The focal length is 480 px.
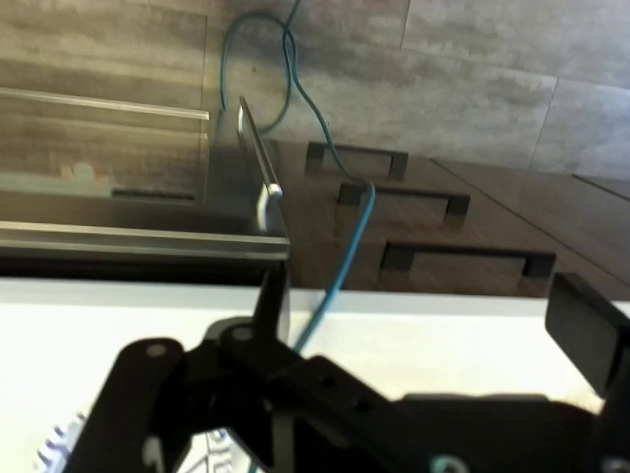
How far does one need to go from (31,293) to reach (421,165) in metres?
0.929

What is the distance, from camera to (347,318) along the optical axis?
410mm

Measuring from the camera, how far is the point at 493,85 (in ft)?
4.220

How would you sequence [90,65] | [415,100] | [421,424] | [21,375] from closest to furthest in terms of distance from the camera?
[421,424]
[21,375]
[90,65]
[415,100]

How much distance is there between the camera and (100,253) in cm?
39.8

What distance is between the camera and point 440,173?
3.585 feet

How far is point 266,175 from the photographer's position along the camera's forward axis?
481 millimetres

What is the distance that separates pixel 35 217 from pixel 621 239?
851 mm

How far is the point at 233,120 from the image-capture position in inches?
43.34

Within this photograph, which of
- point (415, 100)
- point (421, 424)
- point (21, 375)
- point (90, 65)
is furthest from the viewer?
point (415, 100)

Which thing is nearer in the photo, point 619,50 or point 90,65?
point 90,65

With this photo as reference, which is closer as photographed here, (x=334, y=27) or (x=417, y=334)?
(x=417, y=334)

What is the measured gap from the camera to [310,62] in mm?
1191

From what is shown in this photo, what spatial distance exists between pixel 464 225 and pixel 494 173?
0.530 metres

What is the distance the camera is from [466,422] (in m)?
0.088

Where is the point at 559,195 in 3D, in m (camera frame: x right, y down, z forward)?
(0.549, -0.092, 1.070)

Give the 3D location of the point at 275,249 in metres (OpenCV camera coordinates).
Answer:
(-0.035, 0.012, 0.435)

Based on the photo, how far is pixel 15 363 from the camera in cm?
37.0

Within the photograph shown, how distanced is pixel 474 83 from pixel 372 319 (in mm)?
1056

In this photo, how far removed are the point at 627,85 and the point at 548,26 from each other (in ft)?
1.055

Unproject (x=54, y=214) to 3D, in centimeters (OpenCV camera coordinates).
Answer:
(-22.0, -1.9, 41.4)

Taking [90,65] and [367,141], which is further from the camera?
[367,141]

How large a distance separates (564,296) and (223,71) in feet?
3.724
